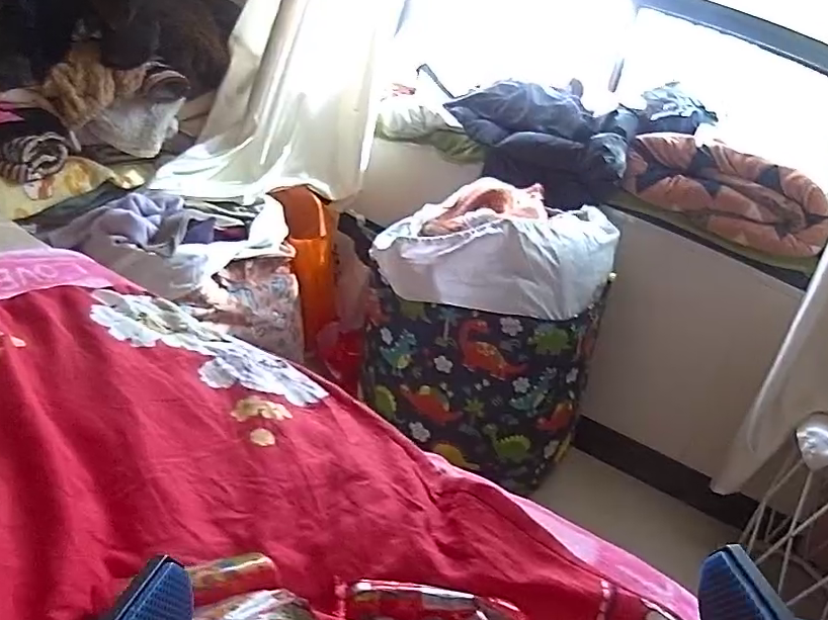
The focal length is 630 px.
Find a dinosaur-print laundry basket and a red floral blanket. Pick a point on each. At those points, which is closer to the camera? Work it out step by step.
Dinosaur-print laundry basket: pixel (486, 390), depth ~ 127.2 cm
Red floral blanket: pixel (137, 445), depth ~ 38.1 cm
Depths: 38.1 < 127.2
Closer to the camera: red floral blanket
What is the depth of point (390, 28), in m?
1.57
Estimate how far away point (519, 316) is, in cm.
119.0
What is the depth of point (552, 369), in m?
1.27
